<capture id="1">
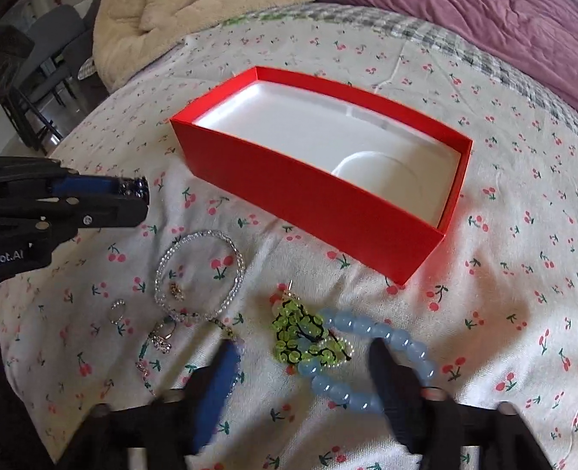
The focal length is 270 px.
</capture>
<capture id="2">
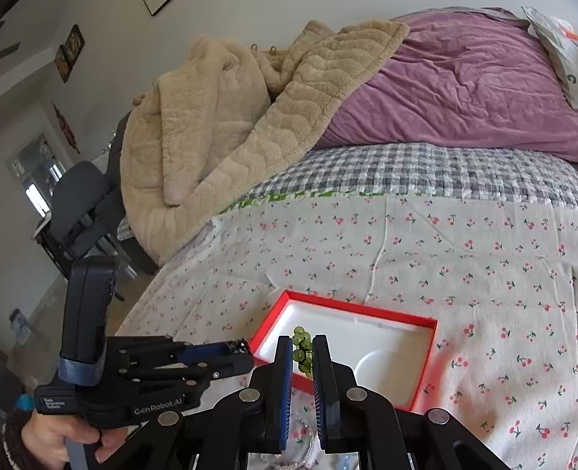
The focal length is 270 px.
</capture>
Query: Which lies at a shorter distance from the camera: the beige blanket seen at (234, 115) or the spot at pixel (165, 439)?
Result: the spot at pixel (165, 439)
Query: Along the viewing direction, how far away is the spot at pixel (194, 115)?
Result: about 71.4 centimetres
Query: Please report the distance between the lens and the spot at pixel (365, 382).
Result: about 20.6 centimetres
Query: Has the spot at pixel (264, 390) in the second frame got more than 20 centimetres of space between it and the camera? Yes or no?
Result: no
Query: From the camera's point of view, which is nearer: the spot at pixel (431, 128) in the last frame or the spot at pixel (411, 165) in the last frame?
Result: the spot at pixel (411, 165) in the last frame
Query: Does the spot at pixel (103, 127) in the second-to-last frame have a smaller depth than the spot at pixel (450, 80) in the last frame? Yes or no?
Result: yes
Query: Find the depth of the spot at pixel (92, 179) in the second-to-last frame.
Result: about 12.9 centimetres
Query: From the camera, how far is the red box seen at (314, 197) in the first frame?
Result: about 13.2 centimetres
